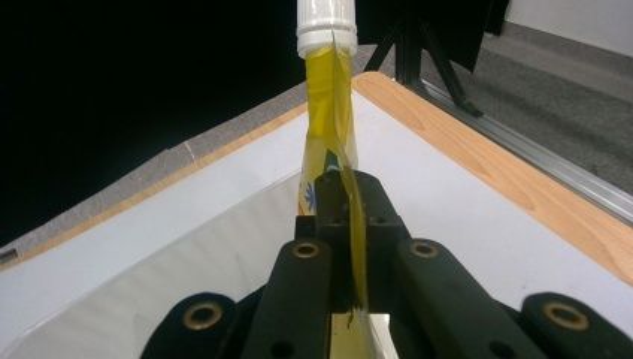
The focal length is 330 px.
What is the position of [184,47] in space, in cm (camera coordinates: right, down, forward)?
(-41.8, -41.9, 102.7)

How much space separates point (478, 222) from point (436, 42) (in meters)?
1.155

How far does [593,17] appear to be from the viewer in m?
1.221

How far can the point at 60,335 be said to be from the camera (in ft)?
0.645

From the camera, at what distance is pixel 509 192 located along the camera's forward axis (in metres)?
0.310

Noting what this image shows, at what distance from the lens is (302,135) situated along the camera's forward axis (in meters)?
0.393

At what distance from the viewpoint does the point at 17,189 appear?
3.299 ft

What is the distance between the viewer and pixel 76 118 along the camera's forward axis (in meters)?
0.983

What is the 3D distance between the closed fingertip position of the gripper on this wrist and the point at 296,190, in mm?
123

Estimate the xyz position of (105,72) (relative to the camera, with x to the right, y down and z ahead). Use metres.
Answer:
(-0.622, -0.314, 0.951)

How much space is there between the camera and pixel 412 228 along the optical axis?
0.928 feet

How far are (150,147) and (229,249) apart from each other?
3.659 ft

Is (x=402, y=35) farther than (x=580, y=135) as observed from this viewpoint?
Yes

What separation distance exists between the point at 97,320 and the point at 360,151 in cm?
26.8

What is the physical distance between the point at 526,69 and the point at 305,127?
138.4 cm

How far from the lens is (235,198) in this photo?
0.347 m

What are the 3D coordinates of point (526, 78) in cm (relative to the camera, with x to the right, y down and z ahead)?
(87.0, -41.5, 133.2)

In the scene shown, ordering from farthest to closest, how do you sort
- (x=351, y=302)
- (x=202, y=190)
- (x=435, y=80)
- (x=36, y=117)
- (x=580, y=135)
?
(x=435, y=80)
(x=580, y=135)
(x=36, y=117)
(x=202, y=190)
(x=351, y=302)

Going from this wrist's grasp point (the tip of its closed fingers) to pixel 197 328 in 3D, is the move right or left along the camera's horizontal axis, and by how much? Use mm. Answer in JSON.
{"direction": "left", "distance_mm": 28}

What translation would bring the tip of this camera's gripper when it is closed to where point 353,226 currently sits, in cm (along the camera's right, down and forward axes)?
(0.0, 0.5, -3.2)

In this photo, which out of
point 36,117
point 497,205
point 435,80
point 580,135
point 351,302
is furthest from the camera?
point 435,80

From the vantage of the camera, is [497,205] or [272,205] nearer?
[272,205]

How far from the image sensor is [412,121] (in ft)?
1.294

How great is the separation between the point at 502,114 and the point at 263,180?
119.2 cm

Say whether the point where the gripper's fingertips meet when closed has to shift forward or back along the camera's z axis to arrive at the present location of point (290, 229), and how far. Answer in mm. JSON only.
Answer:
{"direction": "forward", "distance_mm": 141}

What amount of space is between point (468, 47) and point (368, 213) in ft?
4.283

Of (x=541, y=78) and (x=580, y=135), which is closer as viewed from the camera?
(x=580, y=135)
